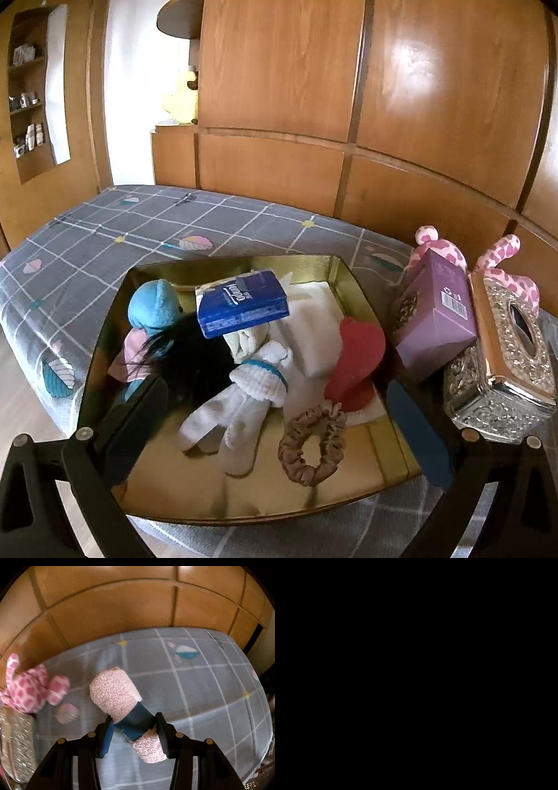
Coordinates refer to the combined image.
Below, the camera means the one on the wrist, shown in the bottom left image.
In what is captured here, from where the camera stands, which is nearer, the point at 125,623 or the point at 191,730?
the point at 191,730

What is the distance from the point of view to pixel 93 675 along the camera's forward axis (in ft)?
0.781

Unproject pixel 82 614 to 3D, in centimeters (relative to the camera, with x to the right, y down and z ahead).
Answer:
(-15.5, -21.2, 23.2)

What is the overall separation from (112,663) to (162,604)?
0.243 metres

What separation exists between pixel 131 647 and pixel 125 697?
0.642 feet

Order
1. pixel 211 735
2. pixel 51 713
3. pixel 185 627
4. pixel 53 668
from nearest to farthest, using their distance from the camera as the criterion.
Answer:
1. pixel 211 735
2. pixel 51 713
3. pixel 53 668
4. pixel 185 627

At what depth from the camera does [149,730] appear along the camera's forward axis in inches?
4.13

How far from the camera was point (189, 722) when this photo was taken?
0.174m

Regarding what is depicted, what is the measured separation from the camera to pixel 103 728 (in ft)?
0.286

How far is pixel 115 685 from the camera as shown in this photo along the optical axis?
114 millimetres

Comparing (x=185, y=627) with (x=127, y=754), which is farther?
(x=185, y=627)

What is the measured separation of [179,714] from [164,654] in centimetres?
15.4

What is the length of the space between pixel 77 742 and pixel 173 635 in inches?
13.56

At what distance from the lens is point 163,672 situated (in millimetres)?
230

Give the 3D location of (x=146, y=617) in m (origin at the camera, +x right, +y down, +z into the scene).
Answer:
(0.036, -0.222, 0.288)

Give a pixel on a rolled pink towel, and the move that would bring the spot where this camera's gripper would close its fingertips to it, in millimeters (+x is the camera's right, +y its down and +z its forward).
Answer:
(115,691), offset (-22, -31, -18)

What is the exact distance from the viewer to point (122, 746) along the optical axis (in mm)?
164

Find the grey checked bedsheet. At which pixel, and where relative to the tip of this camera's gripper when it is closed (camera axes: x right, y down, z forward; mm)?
(197, 690), offset (137, -27, 75)

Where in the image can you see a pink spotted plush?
(28, 688)

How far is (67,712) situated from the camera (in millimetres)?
197
